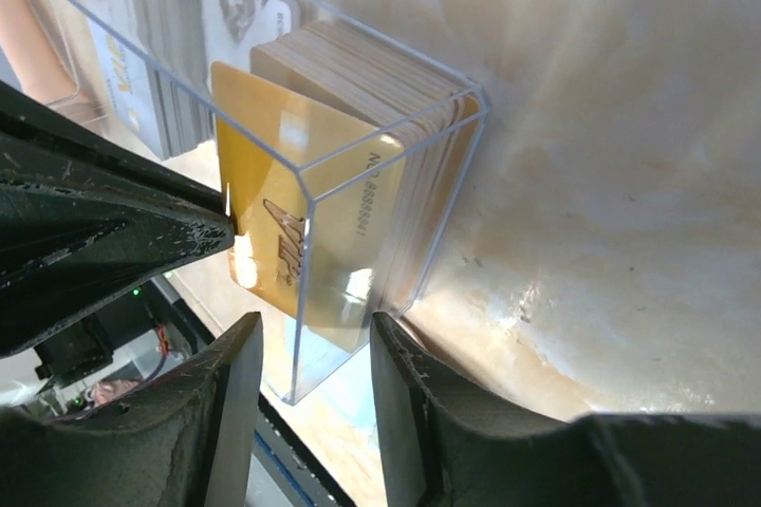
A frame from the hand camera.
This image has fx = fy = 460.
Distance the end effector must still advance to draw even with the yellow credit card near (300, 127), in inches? 0.4in
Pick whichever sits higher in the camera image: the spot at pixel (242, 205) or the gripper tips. the spot at pixel (242, 205)
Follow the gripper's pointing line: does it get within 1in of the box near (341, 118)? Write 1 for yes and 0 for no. 0
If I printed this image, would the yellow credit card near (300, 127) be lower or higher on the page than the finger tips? higher
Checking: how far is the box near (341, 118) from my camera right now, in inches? 4.0in
